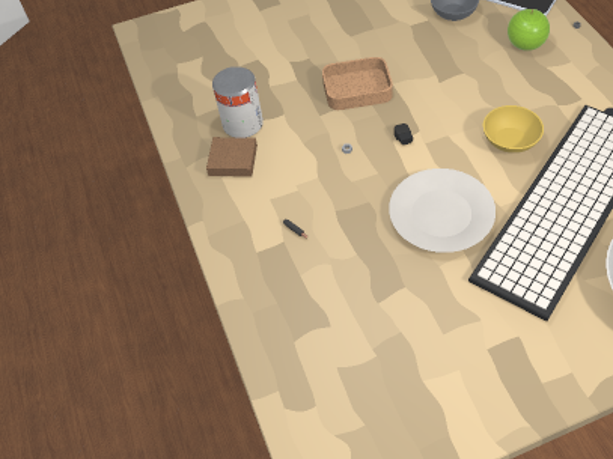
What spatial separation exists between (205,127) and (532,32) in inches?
24.85

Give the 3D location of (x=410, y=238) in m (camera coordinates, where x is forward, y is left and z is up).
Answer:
(1.166, -0.164, -0.014)

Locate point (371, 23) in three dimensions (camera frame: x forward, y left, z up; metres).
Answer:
(1.503, -0.132, 0.419)

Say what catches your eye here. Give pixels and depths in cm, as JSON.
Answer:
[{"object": "tray", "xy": [357, 83], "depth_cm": 139.9}, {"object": "box", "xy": [232, 157], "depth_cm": 128.9}, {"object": "keyboard", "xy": [562, 212], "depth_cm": 116.6}, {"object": "bowl", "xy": [512, 128], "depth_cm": 129.8}]

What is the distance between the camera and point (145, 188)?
7.317 feet

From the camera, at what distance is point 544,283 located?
1.094 meters

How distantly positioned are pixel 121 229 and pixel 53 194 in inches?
10.45

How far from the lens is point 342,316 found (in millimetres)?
1111

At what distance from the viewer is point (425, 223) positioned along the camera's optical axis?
3.916 ft

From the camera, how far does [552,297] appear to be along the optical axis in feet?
3.541

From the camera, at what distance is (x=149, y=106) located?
4.637 ft

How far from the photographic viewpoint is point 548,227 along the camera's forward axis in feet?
3.778

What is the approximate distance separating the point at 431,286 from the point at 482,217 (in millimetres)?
151

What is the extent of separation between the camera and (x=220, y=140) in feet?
4.314
